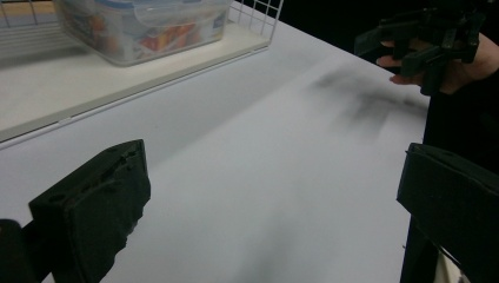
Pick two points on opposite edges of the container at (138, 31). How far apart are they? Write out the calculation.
Actual size ~ 18.9 cm
Opposite edges: (68, 33), (223, 33)
Apparent size = 223 - 68 = 155 px
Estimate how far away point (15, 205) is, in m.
0.16
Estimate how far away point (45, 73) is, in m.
0.23
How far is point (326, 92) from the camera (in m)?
0.37
